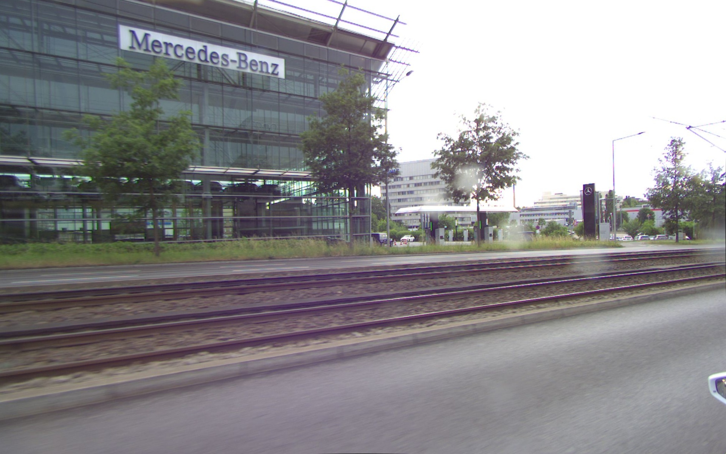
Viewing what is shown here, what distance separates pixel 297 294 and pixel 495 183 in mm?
25796

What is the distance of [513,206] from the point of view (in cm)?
4954

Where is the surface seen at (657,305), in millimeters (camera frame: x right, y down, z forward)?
(5772, 1431, 7356)

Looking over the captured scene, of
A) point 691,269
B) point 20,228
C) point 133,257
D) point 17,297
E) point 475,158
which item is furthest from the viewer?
point 20,228

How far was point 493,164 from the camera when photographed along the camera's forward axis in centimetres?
2993

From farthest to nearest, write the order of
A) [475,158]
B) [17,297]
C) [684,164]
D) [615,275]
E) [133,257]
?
[684,164] > [475,158] > [133,257] > [615,275] > [17,297]

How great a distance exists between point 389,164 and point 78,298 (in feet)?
66.5

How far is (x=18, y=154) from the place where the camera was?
2419cm

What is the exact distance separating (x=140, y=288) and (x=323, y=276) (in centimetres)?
455

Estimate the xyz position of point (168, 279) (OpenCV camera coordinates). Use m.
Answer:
(-5.06, 1.21, 9.54)

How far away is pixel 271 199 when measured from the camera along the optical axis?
35.1m

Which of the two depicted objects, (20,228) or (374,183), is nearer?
(374,183)

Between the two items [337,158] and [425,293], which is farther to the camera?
[337,158]

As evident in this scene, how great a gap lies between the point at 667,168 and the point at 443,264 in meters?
51.8

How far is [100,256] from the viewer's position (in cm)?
1740

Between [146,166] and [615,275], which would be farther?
[146,166]

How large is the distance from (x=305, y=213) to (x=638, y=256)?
89.0 feet

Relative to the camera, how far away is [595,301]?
23.5 feet

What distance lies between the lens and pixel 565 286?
1025cm

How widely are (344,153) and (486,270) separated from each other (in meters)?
13.6

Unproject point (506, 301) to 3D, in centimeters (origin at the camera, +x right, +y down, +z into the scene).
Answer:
(287, 140, 757)

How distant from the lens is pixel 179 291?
7651mm

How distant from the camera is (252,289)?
8265 millimetres
